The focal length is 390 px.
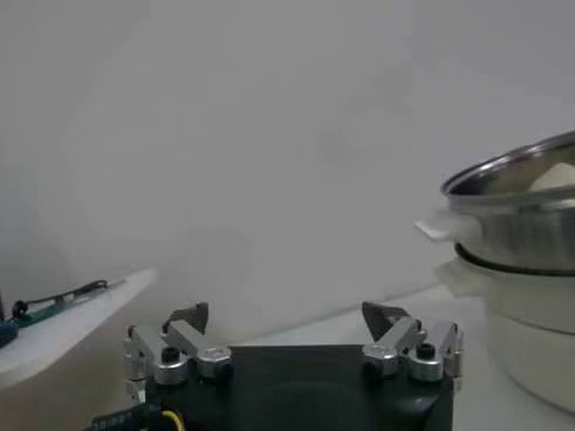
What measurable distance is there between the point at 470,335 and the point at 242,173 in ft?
1.500

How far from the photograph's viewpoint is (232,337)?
0.788 meters

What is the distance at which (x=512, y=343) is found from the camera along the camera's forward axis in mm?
399

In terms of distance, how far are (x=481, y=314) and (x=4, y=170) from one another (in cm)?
92.7

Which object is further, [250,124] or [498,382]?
[250,124]

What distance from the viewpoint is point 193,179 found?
2.431 ft

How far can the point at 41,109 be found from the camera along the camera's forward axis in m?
0.739

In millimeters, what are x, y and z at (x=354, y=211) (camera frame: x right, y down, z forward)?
(123, -7, 733)

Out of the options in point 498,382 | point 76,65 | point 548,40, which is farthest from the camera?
point 76,65

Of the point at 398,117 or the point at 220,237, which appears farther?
the point at 220,237

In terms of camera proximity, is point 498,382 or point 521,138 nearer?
point 498,382

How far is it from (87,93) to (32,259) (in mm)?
374

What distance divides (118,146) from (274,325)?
1.542 ft

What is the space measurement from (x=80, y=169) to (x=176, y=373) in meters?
0.721

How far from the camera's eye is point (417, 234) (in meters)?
0.732

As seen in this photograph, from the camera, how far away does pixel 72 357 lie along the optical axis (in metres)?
0.831

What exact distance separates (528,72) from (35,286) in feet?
3.422

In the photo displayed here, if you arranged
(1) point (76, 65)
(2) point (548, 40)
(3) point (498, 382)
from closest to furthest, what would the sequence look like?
(3) point (498, 382)
(2) point (548, 40)
(1) point (76, 65)

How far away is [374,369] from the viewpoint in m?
0.158

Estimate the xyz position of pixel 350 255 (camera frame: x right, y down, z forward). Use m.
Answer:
(0.119, 0.077, 0.746)

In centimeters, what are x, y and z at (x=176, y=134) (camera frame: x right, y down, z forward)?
(-21.4, -15.6, 73.0)

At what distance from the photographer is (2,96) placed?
0.740 meters

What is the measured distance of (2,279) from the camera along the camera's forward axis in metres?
0.805
